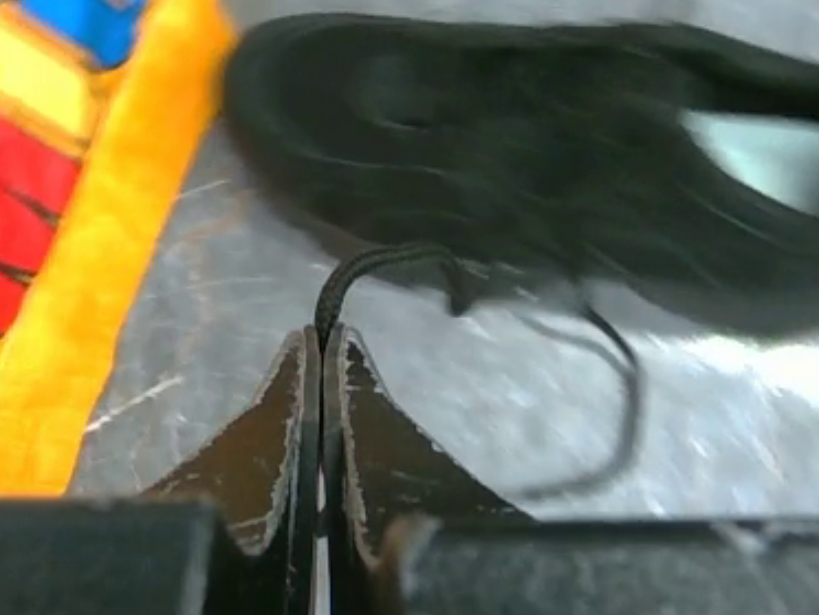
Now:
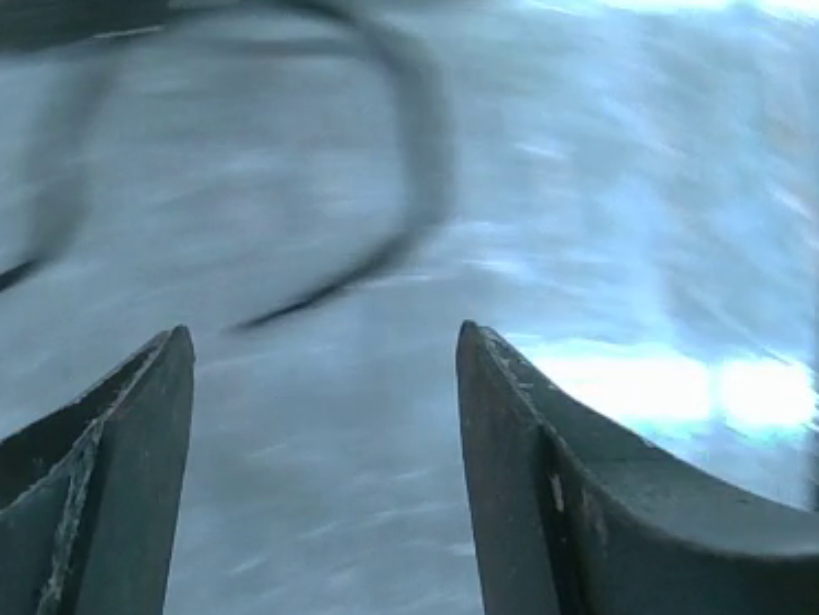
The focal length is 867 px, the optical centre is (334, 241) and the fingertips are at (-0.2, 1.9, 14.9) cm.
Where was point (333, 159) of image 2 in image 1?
[571, 412]
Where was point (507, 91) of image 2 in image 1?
[688, 406]
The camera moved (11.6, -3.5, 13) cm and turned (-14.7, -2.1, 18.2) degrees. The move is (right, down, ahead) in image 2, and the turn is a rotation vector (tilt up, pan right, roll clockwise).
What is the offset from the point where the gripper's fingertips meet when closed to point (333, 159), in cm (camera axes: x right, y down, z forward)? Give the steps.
Same point in image 1: (571, 412)
Lens distortion: small
With the camera's turn undone = (571, 412) rotated by (14.7, 2.1, -18.2) degrees = (610, 104)
Parallax in x = 610 − 333 = 277 px
Pixels from centre = 610 − 334 = 276 px
Depth = (focal length × move right − pixels from centre × move ahead) ÷ parallax = (867 × 11.6 − 276 × 13) ÷ 277 = (10057.2 − 3588) ÷ 277 = 6469.2 ÷ 277 = 23.4 cm
Right of the camera = (x − centre x) × depth ÷ focal length = (333 − 334) × 23.4 ÷ 867 = 0.0 cm
Down from the camera = (y − centre y) × depth ÷ focal length = (159 − 241) × 23.4 ÷ 867 = -2.2 cm
From the fingertips = (right, down, depth) − fingertips = (0.0, -2.2, 23.4) − (-0.2, 1.9, 14.9) = (0.2, -4.1, 8.5) cm
Between the fingers? no
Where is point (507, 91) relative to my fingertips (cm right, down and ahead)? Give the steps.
Same point in image 1: (688, 406)
Lens distortion: small
With the camera's turn undone = (688, 406) rotated by (14.7, 2.1, -18.2) degrees = (725, 60)
Parallax in x = 725 − 507 = 218 px
Pixels from centre = 725 − 334 = 391 px
Depth = (focal length × move right − pixels from centre × move ahead) ÷ parallax = (867 × 11.6 − 391 × 13) ÷ 218 = (10057.2 − 5083) ÷ 218 = 4974.2 ÷ 218 = 22.8 cm
Right of the camera = (x − centre x) × depth ÷ focal length = (507 − 334) × 22.8 ÷ 867 = 4.5 cm
Down from the camera = (y − centre y) × depth ÷ focal length = (91 − 241) × 22.8 ÷ 867 = -3.9 cm
From the fingertips = (right, down, depth) − fingertips = (4.5, -3.9, 22.8) − (-0.2, 1.9, 14.9) = (4.7, -5.8, 7.9) cm
Between the fingers? no
